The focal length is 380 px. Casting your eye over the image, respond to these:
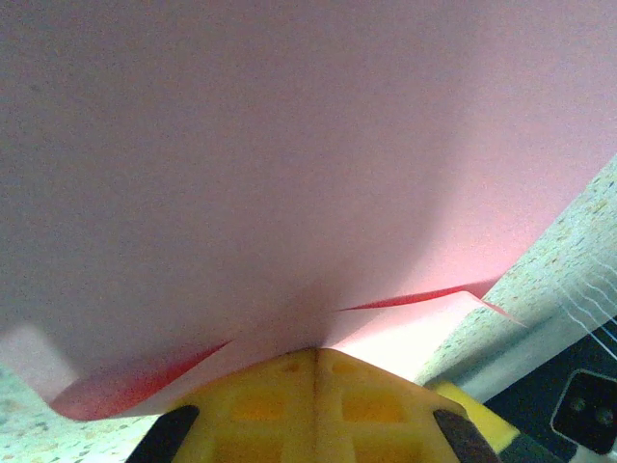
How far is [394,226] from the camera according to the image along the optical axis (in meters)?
0.067

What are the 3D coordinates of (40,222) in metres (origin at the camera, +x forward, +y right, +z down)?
(0.036, -0.026, -0.001)

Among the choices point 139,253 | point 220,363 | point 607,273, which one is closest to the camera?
point 139,253

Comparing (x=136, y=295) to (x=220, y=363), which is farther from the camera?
(x=220, y=363)

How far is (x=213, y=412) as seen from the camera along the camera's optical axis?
2.47 inches

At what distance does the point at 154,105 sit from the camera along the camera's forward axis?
3.4 centimetres

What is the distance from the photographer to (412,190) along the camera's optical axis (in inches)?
2.43

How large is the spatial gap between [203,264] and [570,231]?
0.122 meters

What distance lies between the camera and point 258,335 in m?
0.073

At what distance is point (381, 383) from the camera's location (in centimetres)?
7.2

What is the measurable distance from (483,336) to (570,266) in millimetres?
50

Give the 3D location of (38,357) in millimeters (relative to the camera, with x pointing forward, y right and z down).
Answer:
(50, -36, 17)

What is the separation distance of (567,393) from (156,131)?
11.20 inches

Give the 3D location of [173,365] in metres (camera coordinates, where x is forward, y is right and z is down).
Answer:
(0.066, -0.024, 0.024)

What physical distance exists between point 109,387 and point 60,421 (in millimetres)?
11

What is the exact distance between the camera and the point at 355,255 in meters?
0.068

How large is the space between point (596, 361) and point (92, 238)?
727mm

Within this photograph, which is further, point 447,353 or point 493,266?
point 447,353

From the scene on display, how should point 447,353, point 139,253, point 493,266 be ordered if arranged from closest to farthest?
1. point 139,253
2. point 493,266
3. point 447,353

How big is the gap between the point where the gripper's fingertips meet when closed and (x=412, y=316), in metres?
0.033

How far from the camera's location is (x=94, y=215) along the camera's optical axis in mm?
39

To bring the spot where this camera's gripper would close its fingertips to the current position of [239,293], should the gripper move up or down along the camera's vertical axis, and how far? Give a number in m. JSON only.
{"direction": "up", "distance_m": 0.024}

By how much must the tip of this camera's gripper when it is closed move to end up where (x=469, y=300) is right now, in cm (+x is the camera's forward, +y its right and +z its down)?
(2.9, 5.1, -1.2)

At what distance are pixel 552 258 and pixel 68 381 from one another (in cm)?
14.8

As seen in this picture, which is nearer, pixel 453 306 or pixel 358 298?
pixel 358 298

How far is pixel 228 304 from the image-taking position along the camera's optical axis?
0.200ft

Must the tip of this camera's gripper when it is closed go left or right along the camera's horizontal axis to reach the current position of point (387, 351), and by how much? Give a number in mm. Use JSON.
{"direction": "right", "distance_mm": 24}
